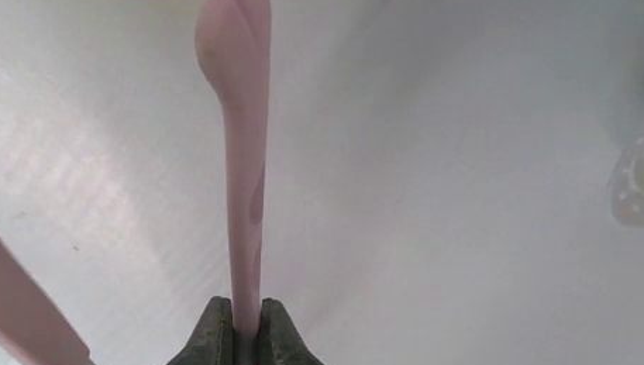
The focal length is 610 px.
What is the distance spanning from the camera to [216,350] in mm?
102

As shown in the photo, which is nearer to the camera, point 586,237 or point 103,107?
point 103,107

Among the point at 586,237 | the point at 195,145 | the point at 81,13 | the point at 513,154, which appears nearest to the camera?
the point at 81,13

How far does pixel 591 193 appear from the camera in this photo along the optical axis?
0.705 ft

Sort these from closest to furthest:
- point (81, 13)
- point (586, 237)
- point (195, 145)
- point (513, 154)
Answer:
point (81, 13)
point (195, 145)
point (513, 154)
point (586, 237)

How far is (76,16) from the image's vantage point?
0.153 metres

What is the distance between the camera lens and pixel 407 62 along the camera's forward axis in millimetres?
179

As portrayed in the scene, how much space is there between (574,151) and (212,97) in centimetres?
11.7

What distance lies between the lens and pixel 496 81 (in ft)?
0.614

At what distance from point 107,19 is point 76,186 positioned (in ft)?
0.166

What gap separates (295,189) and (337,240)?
25mm

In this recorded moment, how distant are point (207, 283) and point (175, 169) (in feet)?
0.145

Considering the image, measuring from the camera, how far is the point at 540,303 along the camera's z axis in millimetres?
236

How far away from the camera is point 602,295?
240 millimetres

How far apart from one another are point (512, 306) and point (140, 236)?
14.0 centimetres

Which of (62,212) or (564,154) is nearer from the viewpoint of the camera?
(62,212)

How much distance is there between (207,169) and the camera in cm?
18.0

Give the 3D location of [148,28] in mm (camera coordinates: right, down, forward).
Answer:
(-45, -40, 159)

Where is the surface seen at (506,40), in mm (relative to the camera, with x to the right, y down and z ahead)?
(51, -40, 182)

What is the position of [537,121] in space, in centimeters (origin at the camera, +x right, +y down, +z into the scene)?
(6.5, -1.8, 19.7)

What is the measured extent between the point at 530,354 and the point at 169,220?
0.156 meters

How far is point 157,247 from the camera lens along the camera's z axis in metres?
0.190
